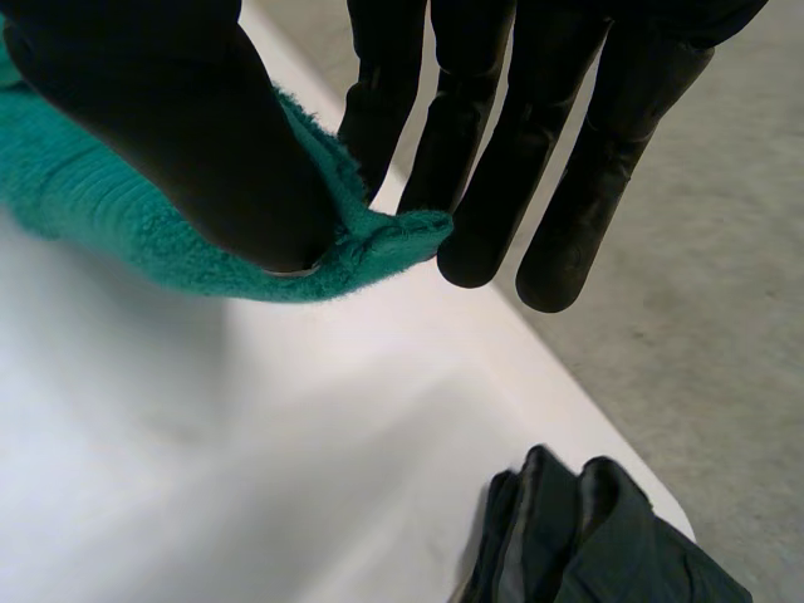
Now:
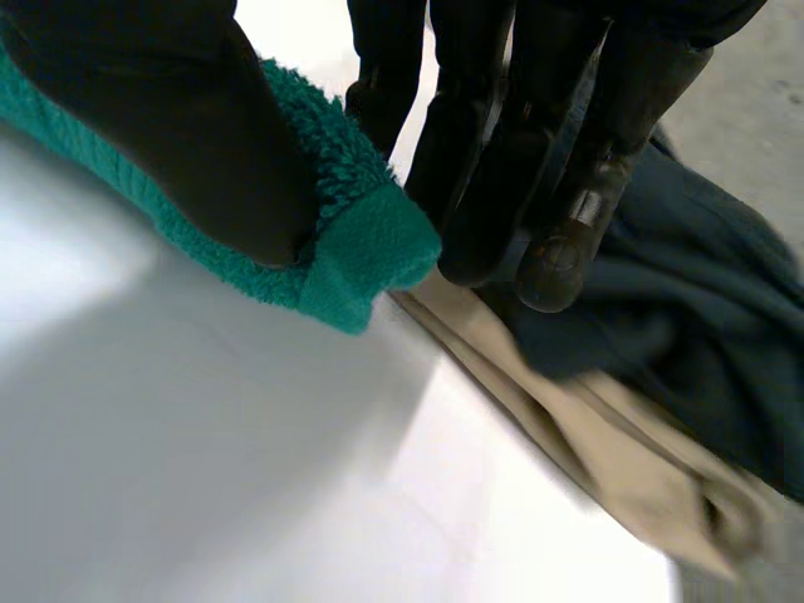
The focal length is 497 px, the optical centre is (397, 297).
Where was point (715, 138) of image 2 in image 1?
[791, 467]
